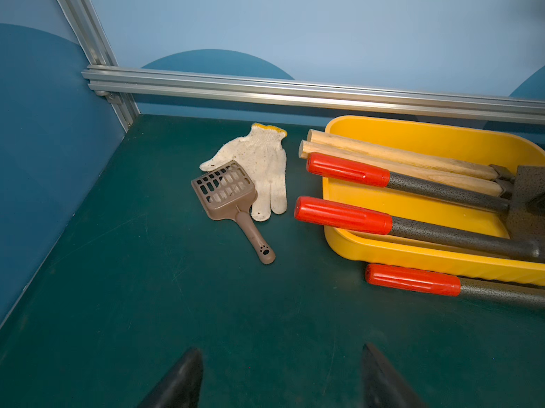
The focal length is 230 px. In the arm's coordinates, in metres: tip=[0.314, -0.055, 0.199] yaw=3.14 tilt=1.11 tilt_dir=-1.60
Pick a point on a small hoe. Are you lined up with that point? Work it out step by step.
Small hoe: pixel (348, 170)
Going straight down, the gripper lands at: (269, 384)
Gap right in the picture ≈ 0.093 m
Gap up in the picture ≈ 0.204 m
Picture right, in the arm's axes = (cos(yaw), sin(yaw)) = (cos(3.14), sin(3.14)) = (-1.000, 0.002)
Picture up, in the arm's axes = (-sin(yaw), cos(yaw)) = (-0.002, -1.000)
Move = gap right × picture right + gap up × picture up = 0.093 × (-1.000, 0.002) + 0.204 × (-0.002, -1.000) = (-0.093, -0.204) m
Target = tip + move = (0.314, -0.055) + (-0.093, -0.204) = (0.221, -0.259) m
Distance to move = √((-0.093)² + (-0.204)²) = 0.224 m
Lined up (within 0.02 m)? 0.224 ≥ 0.02, so no
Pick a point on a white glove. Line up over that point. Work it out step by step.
White glove: pixel (264, 159)
Going straight down, the gripper lands at: (269, 384)
Gap right in the picture ≈ -0.017 m
Gap up in the picture ≈ 0.311 m
Picture right, in the arm's axes = (cos(yaw), sin(yaw)) = (cos(3.14), sin(3.14)) = (-1.000, 0.002)
Picture up, in the arm's axes = (-sin(yaw), cos(yaw)) = (-0.002, -1.000)
Move = gap right × picture right + gap up × picture up = -0.017 × (-1.000, 0.002) + 0.311 × (-0.002, -1.000) = (0.016, -0.311) m
Target = tip + move = (0.314, -0.055) + (0.016, -0.311) = (0.330, -0.366) m
Distance to move = √(0.016² + (-0.311)²) = 0.311 m
Lined up before moving (within 0.02 m)? 0.311 ≥ 0.02, so no
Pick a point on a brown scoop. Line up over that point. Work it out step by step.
Brown scoop: pixel (227, 191)
Going straight down, the gripper lands at: (269, 384)
Gap right in the picture ≈ -0.070 m
Gap up in the picture ≈ 0.227 m
Picture right, in the arm's axes = (cos(yaw), sin(yaw)) = (cos(3.14), sin(3.14)) = (-1.000, 0.002)
Picture up, in the arm's axes = (-sin(yaw), cos(yaw)) = (-0.002, -1.000)
Move = gap right × picture right + gap up × picture up = -0.070 × (-1.000, 0.002) + 0.227 × (-0.002, -1.000) = (0.070, -0.227) m
Target = tip + move = (0.314, -0.055) + (0.070, -0.227) = (0.384, -0.282) m
Distance to move = √(0.070² + (-0.227)²) = 0.238 m
Lined up before moving (within 0.02 m)? 0.238 ≥ 0.02, so no
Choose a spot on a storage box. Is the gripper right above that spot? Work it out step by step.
Storage box: pixel (421, 128)
Going straight down, the gripper lands at: (269, 384)
Gap right in the picture ≈ 0.248 m
Gap up in the picture ≈ 0.333 m
Picture right, in the arm's axes = (cos(yaw), sin(yaw)) = (cos(3.14), sin(3.14)) = (-1.000, 0.002)
Picture up, in the arm's axes = (-sin(yaw), cos(yaw)) = (-0.002, -1.000)
Move = gap right × picture right + gap up × picture up = 0.248 × (-1.000, 0.002) + 0.333 × (-0.002, -1.000) = (-0.249, -0.333) m
Target = tip + move = (0.314, -0.055) + (-0.249, -0.333) = (0.065, -0.388) m
Distance to move = √((-0.249)² + (-0.333)²) = 0.416 m
Lined up (within 0.02 m)? 0.416 ≥ 0.02, so no
